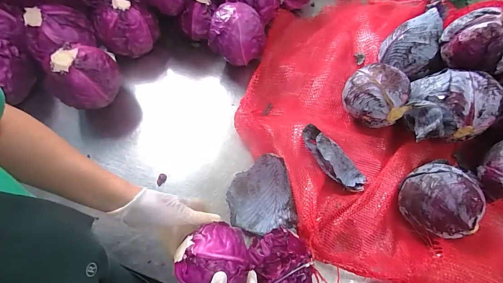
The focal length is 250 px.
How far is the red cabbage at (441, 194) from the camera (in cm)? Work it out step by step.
Edge pixels: (397, 198), (485, 198)
Real size: about 14.1 cm
Size in pixels = 485 - 397 = 88 px
Depth = focal length * real size / size in pixels = 250 * 14.1 / 88 = 40.1 cm
